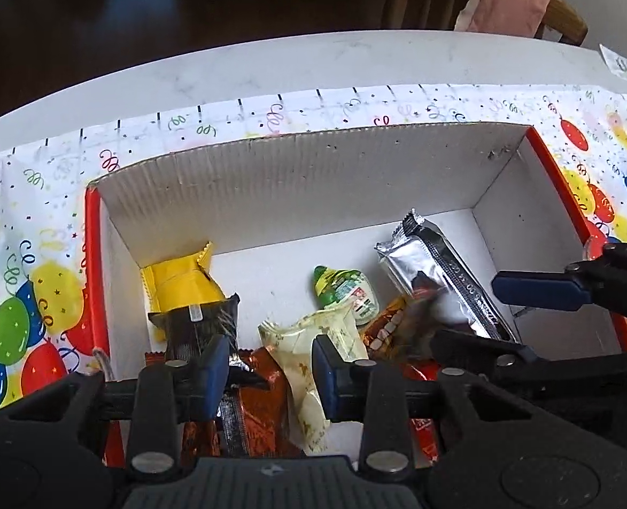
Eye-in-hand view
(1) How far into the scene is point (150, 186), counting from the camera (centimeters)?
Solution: It's 19.8 centimeters away.
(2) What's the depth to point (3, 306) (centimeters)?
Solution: 23.9 centimeters or so.
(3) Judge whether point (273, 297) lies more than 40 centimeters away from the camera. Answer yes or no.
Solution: No.
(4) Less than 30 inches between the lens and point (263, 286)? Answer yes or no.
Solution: Yes.
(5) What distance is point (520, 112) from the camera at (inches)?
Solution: Roughly 15.8 inches.
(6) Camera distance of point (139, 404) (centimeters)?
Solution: About 7.7 centimeters from the camera.
